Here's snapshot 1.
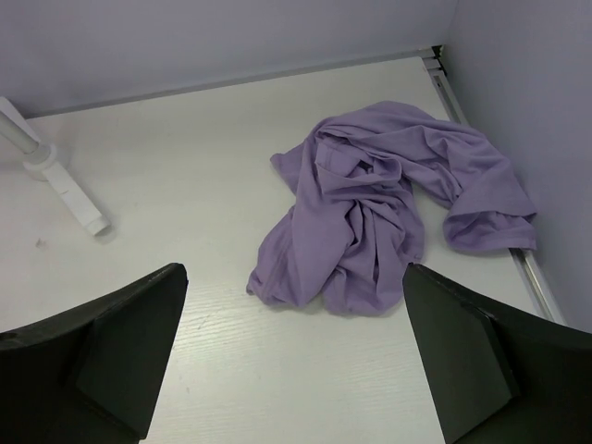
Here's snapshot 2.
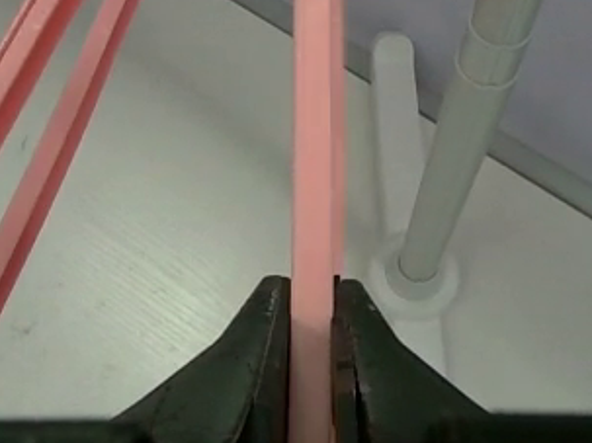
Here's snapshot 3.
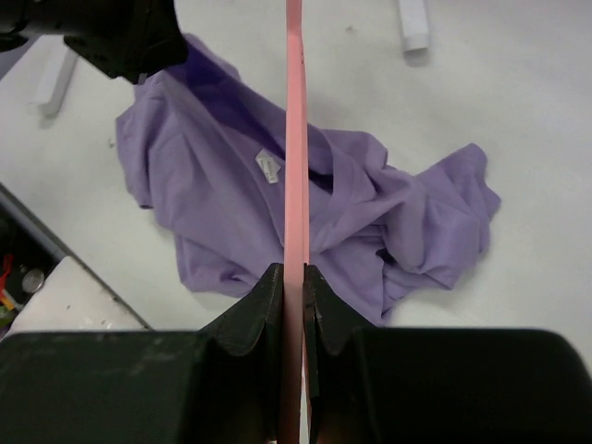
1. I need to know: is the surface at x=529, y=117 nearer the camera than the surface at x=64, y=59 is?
Yes
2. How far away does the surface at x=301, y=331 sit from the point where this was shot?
Approx. 4.4 inches
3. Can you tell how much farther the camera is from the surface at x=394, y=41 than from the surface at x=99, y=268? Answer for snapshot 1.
Approx. 5.6 inches
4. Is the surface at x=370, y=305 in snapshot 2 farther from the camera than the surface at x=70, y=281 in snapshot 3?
No
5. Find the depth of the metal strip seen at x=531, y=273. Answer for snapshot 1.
Approx. 17.1 inches
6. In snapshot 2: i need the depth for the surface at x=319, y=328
Approx. 4.6 inches
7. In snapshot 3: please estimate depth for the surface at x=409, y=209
Approx. 11.7 inches
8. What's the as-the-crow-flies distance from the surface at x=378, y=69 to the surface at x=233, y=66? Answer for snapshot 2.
Approx. 4.3 inches
